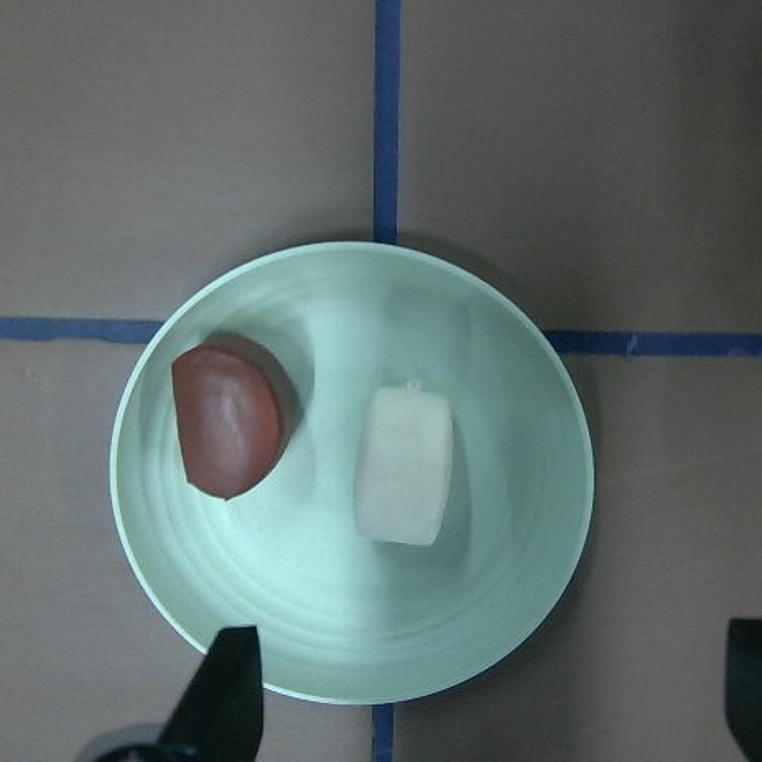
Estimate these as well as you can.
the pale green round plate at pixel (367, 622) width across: 199 millimetres.
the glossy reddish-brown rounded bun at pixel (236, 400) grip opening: 46 millimetres.
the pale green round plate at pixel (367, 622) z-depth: 349 millimetres.
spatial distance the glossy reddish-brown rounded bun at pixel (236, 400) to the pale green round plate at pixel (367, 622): 126 millimetres.
